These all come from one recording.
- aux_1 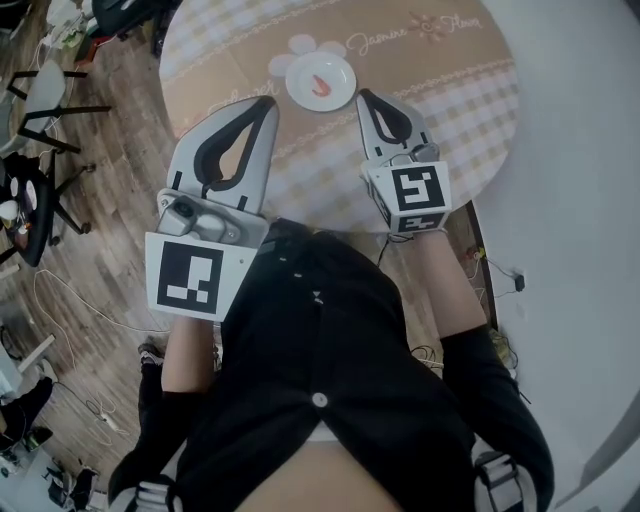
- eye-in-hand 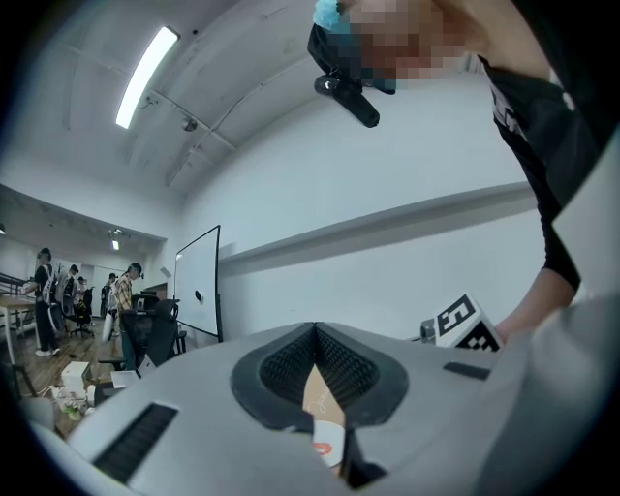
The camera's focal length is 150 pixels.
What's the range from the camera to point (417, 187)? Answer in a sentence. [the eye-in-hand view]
The depth is 67.9 centimetres.
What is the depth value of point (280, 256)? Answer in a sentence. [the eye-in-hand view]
I'd estimate 116.6 centimetres.
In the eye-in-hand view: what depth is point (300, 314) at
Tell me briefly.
Looks like 100.3 centimetres.
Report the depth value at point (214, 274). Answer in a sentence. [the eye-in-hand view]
The camera is 102.7 centimetres from point (214, 274).
